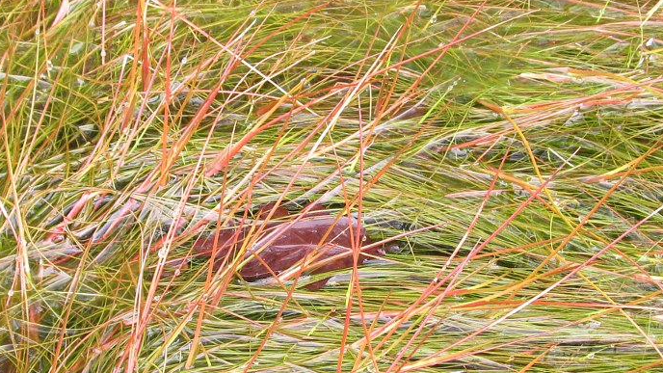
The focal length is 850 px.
1. Calculate the distance from the spot at pixel [341, 149] to the dead leaf fragment at [288, 247]. (in cm) Round it. Just the number.
5
2. how far away is the dead leaf fragment at [288, 247] from the camera in this shot
(in cm) Round it. Just the number.
38
3. Tell me which of the spot at pixel [397, 175] and the spot at pixel [336, 372] sits nearer to the lens.
spot at pixel [336, 372]
